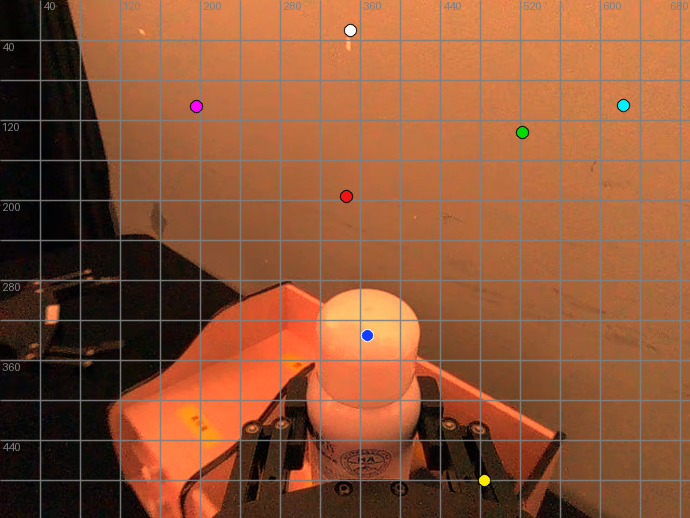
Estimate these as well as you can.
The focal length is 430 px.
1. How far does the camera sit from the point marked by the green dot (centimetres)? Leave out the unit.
32.3
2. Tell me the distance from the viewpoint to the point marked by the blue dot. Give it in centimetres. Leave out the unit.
12.6
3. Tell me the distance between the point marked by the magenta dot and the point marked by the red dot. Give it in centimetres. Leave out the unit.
30.4
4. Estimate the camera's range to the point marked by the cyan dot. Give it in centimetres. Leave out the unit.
27.4
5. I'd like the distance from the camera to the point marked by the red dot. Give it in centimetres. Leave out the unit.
47.0
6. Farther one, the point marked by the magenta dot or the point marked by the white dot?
point marked by the magenta dot
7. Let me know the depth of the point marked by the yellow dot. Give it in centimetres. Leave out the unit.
12.0
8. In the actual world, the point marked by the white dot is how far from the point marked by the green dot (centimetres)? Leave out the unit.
19.2
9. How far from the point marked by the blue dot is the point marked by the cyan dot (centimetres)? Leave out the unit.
26.1
